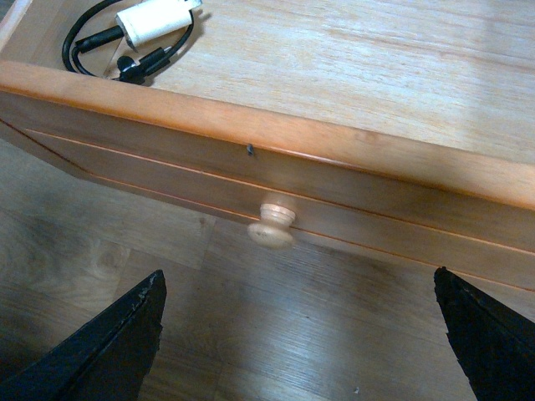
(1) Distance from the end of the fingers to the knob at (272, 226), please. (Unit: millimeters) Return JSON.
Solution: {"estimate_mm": 58}
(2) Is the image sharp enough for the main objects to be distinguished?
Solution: Yes, the image is reasonably clear, and the main objects can be readily distinguished.
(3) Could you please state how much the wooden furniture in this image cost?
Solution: The cost of the wooden furniture cannot be determined from this photograph.
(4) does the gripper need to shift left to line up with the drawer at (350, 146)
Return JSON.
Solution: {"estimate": false}
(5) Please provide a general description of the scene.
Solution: The scene shows a wooden drawer with a round knob on its front, viewed from above over a wood-look floor. A white device and a black cable lie inside the drawer near the upper left. Two dark gripper fingers extend into view from the lower corners.
